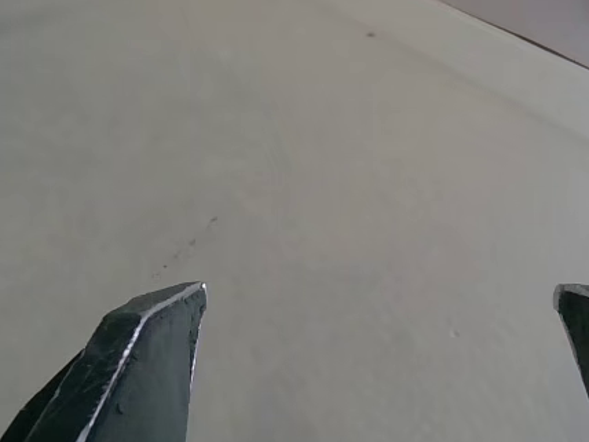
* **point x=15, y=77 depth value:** 8.8 inches
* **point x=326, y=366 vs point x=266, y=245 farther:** point x=266, y=245
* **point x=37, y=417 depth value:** 2.5 inches
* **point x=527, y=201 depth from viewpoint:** 7.0 inches
